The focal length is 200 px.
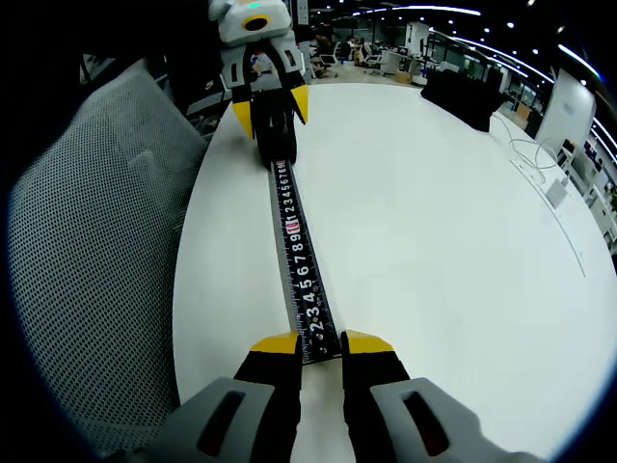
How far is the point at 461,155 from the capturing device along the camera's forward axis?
0.254 meters

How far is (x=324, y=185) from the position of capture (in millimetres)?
209

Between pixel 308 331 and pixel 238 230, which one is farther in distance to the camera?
pixel 238 230

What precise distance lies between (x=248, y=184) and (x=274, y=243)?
3.54 inches

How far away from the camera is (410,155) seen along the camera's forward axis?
0.244 m

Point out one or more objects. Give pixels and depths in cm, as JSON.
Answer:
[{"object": "blade", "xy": [294, 242], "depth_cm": 16.0}]

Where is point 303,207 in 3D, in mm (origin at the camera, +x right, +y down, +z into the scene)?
(-12, -28, 193)

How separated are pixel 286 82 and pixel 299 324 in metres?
0.243

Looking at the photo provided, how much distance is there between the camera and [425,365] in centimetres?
10.8

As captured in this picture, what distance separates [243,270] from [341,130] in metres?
0.250

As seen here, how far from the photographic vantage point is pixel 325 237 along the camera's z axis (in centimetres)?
17.2

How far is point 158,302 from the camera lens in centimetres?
14.6

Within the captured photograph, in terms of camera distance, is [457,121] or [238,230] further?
[457,121]

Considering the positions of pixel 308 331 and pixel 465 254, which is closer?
pixel 308 331

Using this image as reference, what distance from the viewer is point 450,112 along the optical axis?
0.377m

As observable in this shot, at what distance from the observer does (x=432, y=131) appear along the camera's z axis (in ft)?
0.976

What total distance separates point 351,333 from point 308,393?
55 millimetres

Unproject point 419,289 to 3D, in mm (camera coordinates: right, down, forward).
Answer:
(80, 41, 141)
